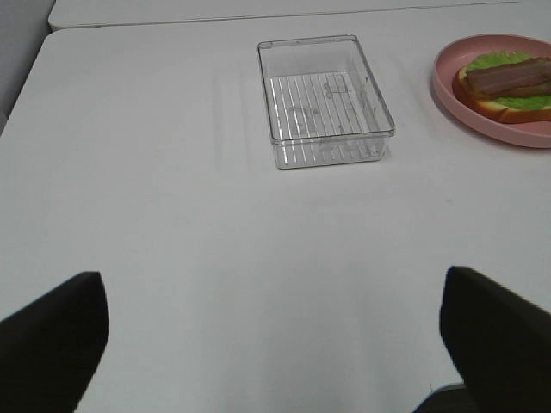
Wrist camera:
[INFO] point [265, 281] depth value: 39 cm
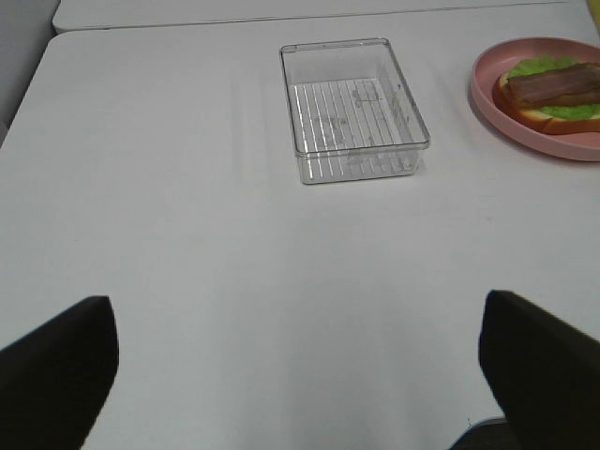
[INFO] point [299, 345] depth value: 37 cm
